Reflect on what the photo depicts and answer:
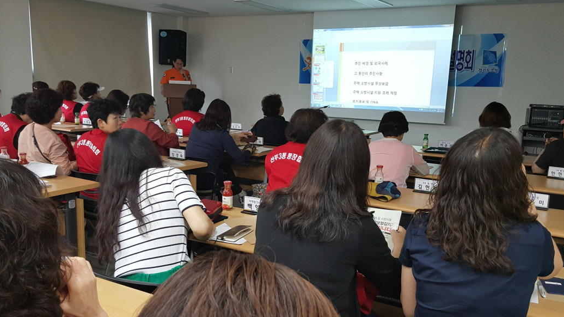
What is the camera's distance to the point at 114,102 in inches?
146

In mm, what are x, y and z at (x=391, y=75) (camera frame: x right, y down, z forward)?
(1851, -1396, 7737)

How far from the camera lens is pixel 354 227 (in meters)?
1.54

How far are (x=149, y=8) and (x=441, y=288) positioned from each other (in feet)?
27.7

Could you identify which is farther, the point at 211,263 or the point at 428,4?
the point at 428,4

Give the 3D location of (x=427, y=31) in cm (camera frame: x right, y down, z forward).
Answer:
(235, -204, 738)

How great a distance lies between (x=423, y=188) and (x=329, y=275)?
6.88 ft

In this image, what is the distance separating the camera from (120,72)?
879 centimetres

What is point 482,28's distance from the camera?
7202mm

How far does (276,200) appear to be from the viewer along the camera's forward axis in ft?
5.48

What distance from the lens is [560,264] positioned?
64.3 inches

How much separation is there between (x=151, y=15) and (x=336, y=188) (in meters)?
8.66

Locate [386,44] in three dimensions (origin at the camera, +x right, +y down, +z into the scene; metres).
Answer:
(1.77, -1.93, 7.74)

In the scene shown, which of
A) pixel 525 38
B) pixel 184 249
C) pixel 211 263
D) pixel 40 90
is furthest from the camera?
pixel 525 38

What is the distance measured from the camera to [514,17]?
7004 millimetres

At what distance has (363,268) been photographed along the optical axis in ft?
5.19

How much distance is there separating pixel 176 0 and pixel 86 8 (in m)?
1.84

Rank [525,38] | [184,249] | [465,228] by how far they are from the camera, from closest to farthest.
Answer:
[465,228] → [184,249] → [525,38]

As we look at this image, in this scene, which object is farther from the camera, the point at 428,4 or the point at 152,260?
the point at 428,4

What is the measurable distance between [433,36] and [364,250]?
657cm

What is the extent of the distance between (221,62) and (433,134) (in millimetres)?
4676

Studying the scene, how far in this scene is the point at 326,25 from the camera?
821 cm

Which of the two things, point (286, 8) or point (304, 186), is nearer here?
point (304, 186)
